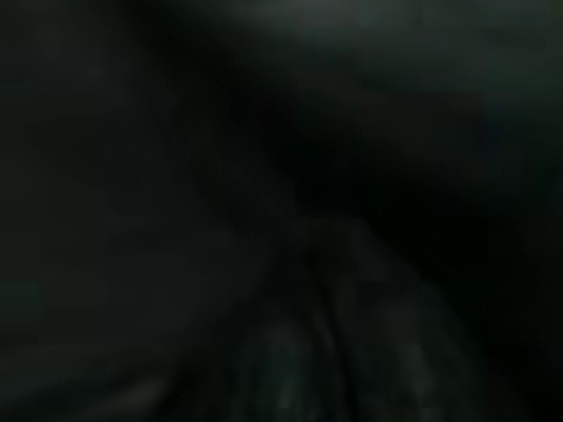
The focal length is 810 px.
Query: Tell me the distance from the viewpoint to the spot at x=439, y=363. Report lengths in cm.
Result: About 7.0 centimeters
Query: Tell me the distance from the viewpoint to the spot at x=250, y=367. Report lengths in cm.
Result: About 6.9 centimeters
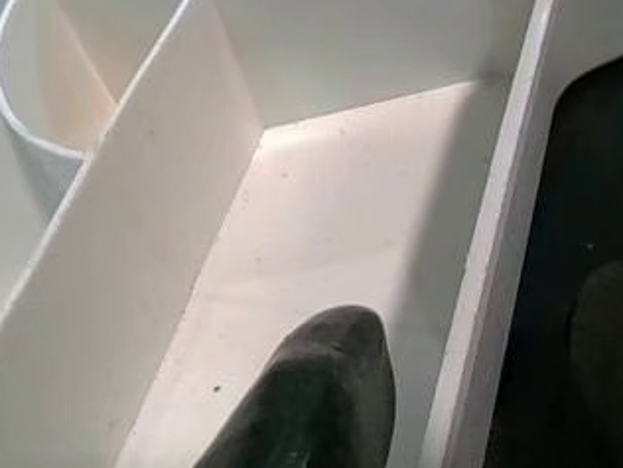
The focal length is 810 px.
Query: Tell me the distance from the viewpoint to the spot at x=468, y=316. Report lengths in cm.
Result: About 7.5 centimeters
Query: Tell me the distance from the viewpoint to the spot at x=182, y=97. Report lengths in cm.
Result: About 14.1 centimeters
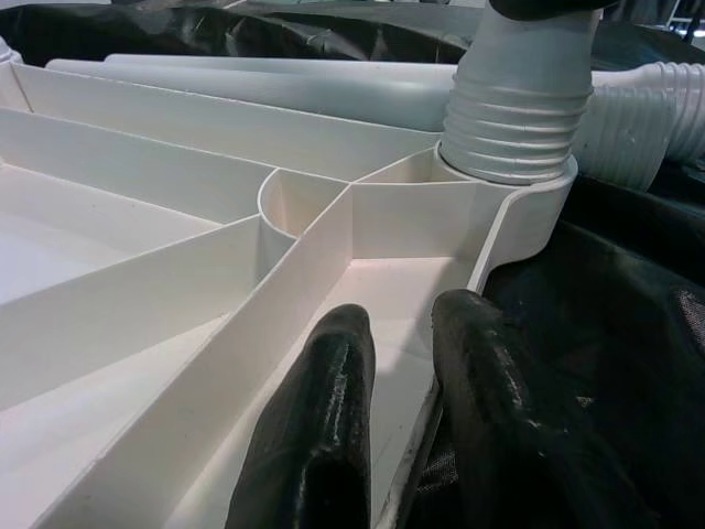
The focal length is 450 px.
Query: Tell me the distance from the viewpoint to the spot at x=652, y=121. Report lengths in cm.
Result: About 21.5 centimeters
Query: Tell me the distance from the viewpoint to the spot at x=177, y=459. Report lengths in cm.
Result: About 10.7 centimeters
